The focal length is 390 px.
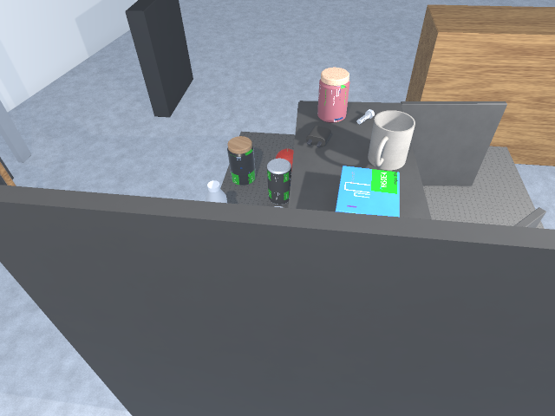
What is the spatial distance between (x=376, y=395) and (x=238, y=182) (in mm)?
778

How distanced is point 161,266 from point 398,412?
1.297 feet

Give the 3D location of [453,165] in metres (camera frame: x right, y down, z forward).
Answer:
(0.495, -0.121, 1.103)

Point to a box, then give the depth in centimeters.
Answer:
(368, 191), 68.5 centimeters

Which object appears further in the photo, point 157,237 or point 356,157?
point 356,157

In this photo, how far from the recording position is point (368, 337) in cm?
40.3

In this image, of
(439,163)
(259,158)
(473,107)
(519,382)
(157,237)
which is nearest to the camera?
(157,237)

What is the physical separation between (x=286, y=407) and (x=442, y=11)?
6.859 feet

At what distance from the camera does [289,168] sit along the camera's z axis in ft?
3.437

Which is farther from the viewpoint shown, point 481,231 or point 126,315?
point 126,315

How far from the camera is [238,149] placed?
3.581 ft

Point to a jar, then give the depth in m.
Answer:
(241, 160), 1.112 m

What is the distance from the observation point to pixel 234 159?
1.114m

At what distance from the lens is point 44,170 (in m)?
2.314

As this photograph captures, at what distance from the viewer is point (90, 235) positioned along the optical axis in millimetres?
344

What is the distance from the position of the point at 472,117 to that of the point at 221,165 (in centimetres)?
155.2

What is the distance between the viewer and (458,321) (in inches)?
14.14

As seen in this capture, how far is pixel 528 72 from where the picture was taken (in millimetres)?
1880

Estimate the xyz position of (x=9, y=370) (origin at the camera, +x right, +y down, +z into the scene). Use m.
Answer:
(-1.005, 0.609, 1.466)

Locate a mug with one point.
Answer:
[390,139]
